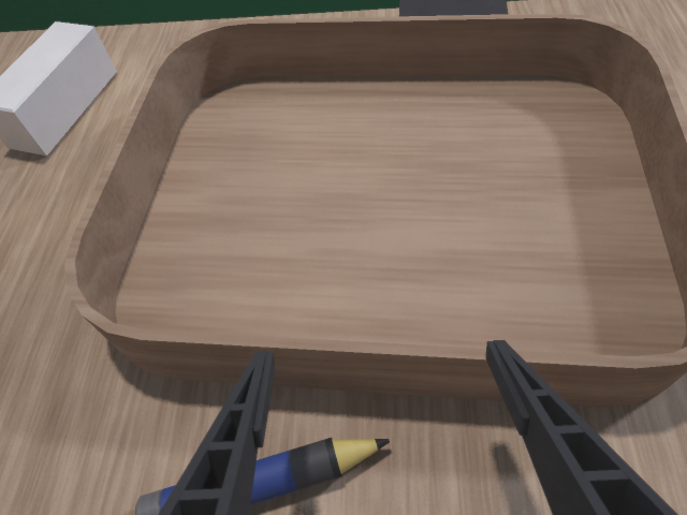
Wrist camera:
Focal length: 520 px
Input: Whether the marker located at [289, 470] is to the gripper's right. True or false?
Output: False.
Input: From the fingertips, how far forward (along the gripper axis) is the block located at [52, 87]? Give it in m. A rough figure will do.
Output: 0.18
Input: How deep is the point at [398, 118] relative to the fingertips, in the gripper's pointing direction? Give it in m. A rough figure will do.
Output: 0.17
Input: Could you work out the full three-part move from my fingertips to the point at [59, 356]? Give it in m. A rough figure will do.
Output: left by 0.14; down by 0.04; forward by 0.06
